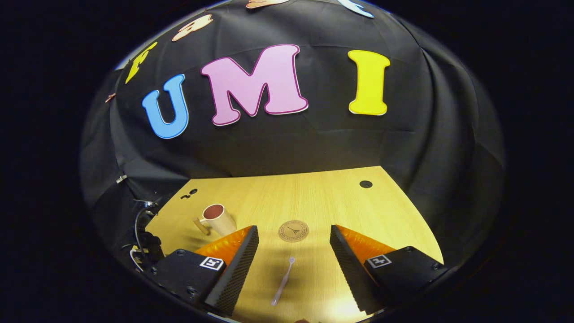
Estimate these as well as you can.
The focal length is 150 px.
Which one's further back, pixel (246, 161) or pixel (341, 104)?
pixel (246, 161)

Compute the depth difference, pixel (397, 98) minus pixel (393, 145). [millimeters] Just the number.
-131

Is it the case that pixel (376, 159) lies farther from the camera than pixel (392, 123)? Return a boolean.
true

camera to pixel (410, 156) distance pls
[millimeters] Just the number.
514

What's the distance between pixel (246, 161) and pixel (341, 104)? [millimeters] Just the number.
468

